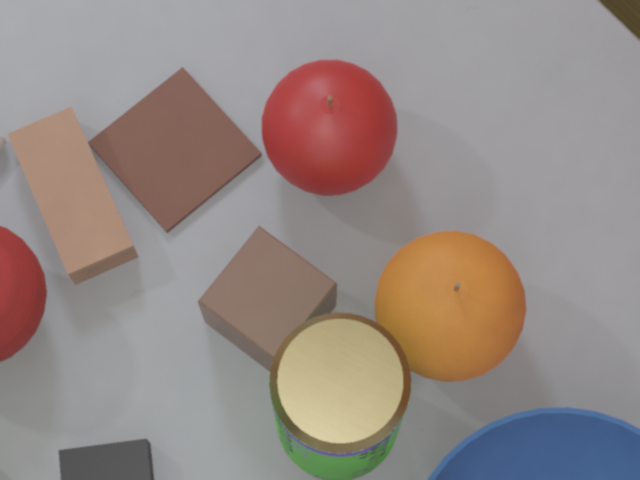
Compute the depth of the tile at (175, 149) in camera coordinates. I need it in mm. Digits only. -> 815
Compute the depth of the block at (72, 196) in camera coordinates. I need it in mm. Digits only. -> 787
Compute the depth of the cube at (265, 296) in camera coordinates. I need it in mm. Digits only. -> 743
